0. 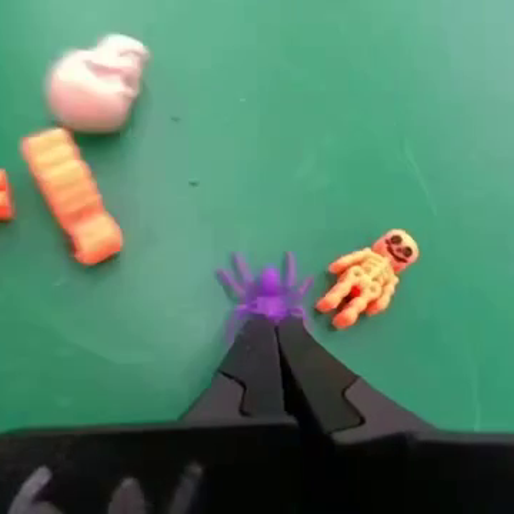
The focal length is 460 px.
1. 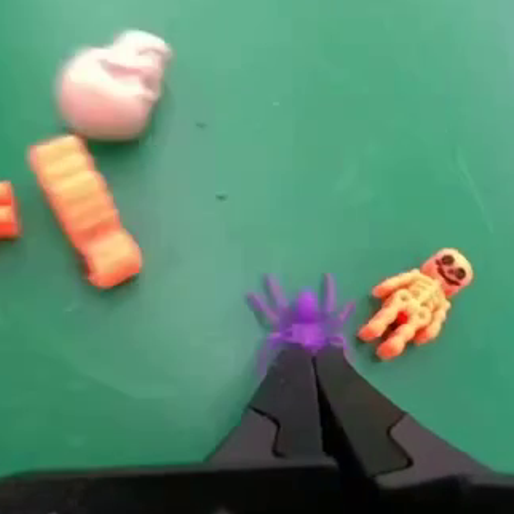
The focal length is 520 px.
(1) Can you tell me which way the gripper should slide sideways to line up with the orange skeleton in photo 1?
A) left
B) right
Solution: B) right
